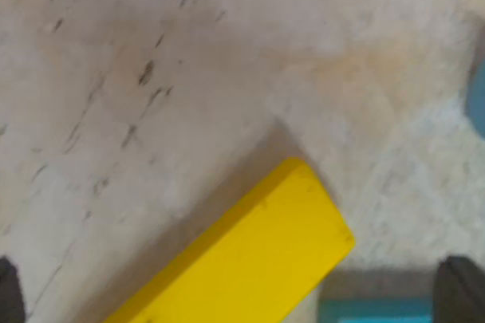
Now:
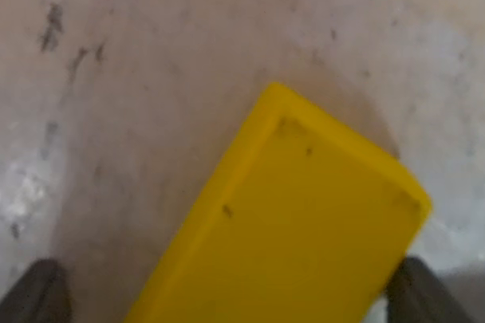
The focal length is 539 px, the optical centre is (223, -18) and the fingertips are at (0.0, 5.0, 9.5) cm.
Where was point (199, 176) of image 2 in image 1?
[206, 174]
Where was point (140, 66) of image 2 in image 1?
[188, 104]
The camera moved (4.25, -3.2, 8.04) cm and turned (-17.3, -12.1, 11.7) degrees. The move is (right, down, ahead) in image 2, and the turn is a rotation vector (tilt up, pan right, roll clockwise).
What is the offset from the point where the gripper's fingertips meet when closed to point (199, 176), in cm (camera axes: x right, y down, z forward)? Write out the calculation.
Same point in image 1: (206, 174)
Lens distortion: small
Corrected for the turn = (206, 174) rotated by (17.3, 12.1, -11.7) degrees = (341, -6)
Shift in y = -6 - 176 = -182 px
Pixels from centre = -6 - (-18) = 12 px
Depth = (focal length * move down - pixels from centre * move ahead) / shift = (539 * (-3.2) - 12 * 8.04) / (-182) = (-1724.8 - 96.48) / (-182) = -1821.28 / (-182) = 10.0 cm
Right of the camera: about -0.4 cm
Down from the camera: about 3.4 cm
Offset = (right, down, depth) - fingertips = (-0.4, 3.4, 10.0) - (0.0, 5.0, 9.5) = (-0.4, -1.6, 0.5) cm
If I closed now, would that point be between the fingertips? maybe
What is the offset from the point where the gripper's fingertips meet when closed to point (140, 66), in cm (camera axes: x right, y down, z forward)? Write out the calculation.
Same point in image 1: (188, 104)
Lens distortion: small
Corrected for the turn = (188, 104) rotated by (17.3, 12.1, -11.7) degrees = (311, -67)
Shift in x = 311 - 140 = 171 px
Pixels from centre = 311 - 223 = 88 px
Depth = (focal length * move right - pixels from centre * move ahead) / shift = (539 * 4.25 - 88 * 8.04) / 171 = (2290.75 - 707.52) / 171 = 1583.23 / 171 = 9.3 cm
Right of the camera = (x - centre x) * depth / focal length = (140 - 223) * 9.3 / 539 = -1.4 cm
Down from the camera = (y - centre y) * depth / focal length = (66 - (-18)) * 9.3 / 539 = 1.4 cm
Offset = (right, down, depth) - fingertips = (-1.4, 1.4, 9.3) - (0.0, 5.0, 9.5) = (-1.4, -3.6, -0.2) cm
If I closed now, would that point be between the fingertips? no
